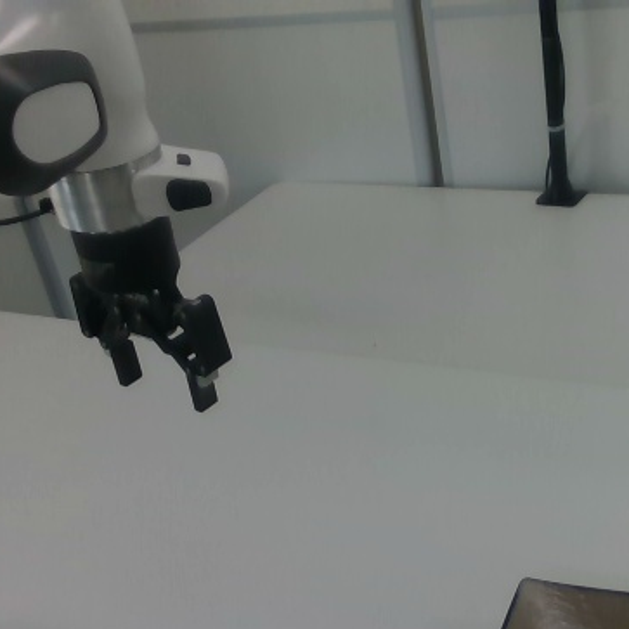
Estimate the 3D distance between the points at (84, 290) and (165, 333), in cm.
8.7
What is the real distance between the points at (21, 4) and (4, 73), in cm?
6.1
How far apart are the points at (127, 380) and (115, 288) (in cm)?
13.4
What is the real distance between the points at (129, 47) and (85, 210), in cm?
12.0
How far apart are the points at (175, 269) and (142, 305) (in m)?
0.04
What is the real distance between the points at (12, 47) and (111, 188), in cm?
12.2
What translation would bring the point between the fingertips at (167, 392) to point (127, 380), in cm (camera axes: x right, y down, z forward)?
-3.9, -1.1, 1.6
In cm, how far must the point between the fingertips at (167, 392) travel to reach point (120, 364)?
4.9
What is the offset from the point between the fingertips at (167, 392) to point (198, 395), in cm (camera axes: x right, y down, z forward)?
3.5, 0.4, -3.9
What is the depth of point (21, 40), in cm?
67.2
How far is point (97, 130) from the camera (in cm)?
71.1
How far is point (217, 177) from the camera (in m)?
0.79
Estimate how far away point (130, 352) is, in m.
0.92
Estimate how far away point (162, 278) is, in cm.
82.2
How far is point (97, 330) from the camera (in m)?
0.91
